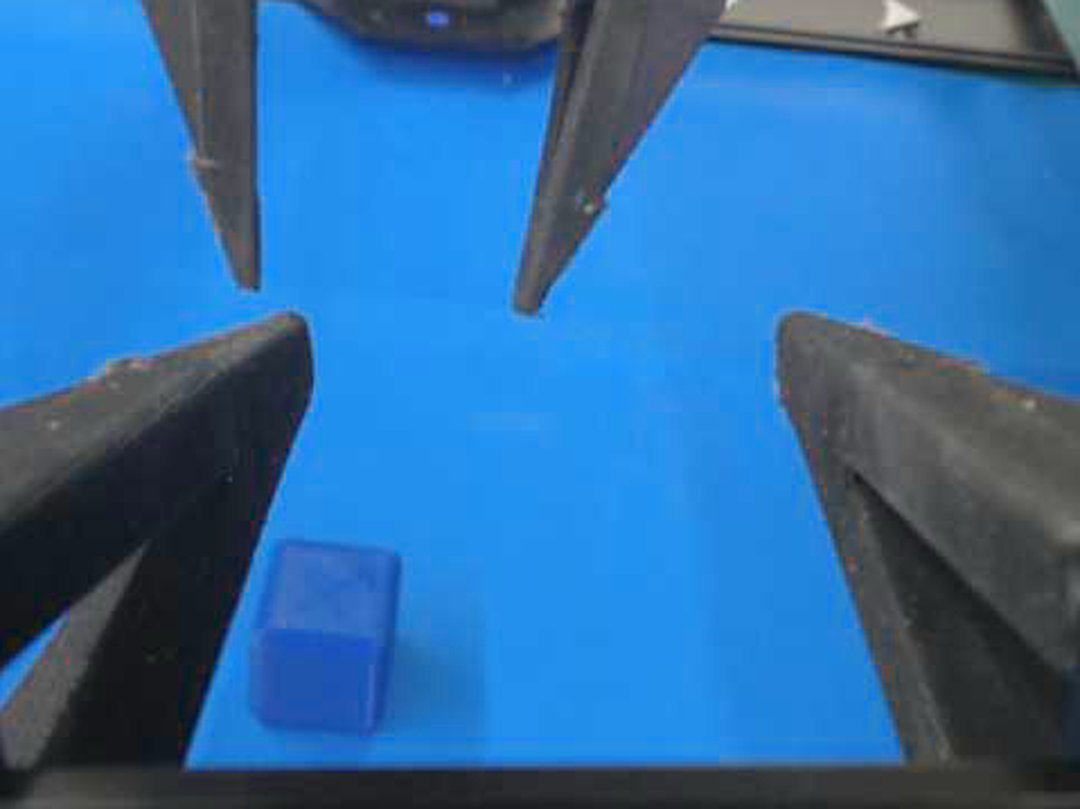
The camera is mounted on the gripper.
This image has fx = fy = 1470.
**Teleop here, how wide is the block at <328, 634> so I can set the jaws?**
36 millimetres

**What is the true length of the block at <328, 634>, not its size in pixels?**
55 millimetres

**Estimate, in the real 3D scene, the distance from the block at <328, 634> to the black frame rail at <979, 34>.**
601 millimetres

